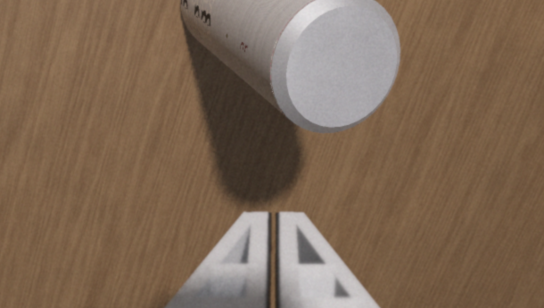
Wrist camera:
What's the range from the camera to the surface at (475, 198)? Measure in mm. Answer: 470
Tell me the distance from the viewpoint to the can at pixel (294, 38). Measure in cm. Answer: 21.1
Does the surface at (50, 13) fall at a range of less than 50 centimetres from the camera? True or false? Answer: true
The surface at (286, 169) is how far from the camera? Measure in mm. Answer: 393
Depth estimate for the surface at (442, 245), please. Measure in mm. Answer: 476
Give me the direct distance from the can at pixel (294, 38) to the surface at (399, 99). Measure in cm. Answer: 20.9
